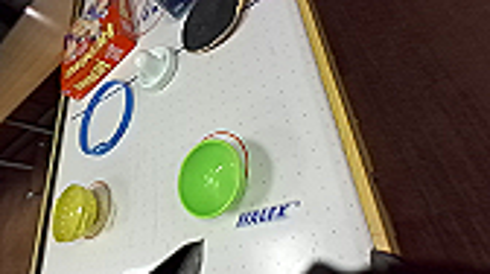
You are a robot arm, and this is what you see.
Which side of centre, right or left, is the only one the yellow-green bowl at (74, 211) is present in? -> left
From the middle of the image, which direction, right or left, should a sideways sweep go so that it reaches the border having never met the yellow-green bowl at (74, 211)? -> right
